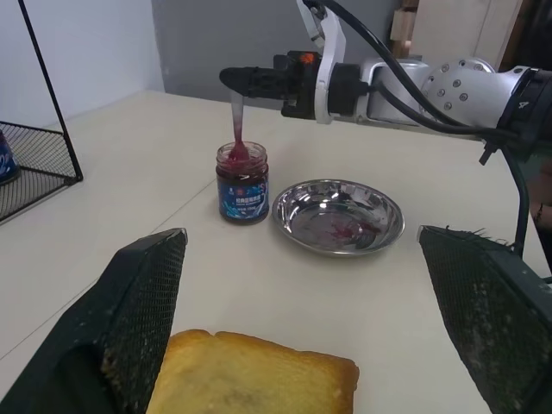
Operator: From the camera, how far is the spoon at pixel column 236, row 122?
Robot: ~14.0 inches
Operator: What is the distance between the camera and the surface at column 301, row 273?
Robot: ~12.7 inches
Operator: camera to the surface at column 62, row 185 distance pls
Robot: ~17.4 inches
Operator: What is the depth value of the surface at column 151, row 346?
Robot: ~2.8 inches
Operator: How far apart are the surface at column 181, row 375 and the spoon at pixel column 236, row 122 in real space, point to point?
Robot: ~9.5 inches
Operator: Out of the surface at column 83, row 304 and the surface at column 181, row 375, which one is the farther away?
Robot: The surface at column 181, row 375
